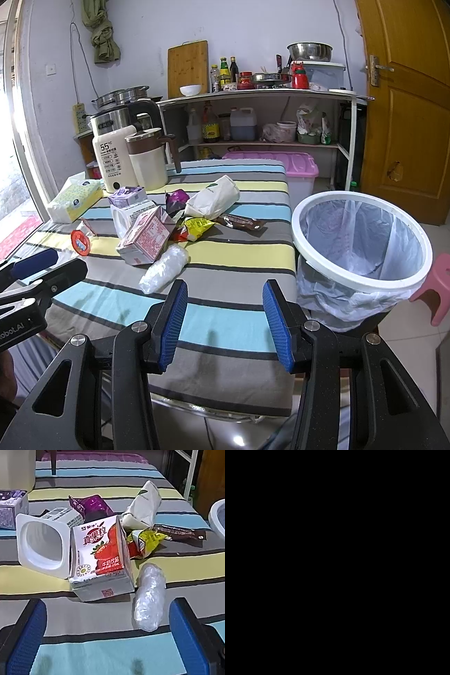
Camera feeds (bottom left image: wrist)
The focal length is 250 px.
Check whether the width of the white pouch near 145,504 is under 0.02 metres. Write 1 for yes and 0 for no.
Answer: 0
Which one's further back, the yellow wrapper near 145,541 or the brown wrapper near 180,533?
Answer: The brown wrapper.
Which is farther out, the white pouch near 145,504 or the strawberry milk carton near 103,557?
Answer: The white pouch.
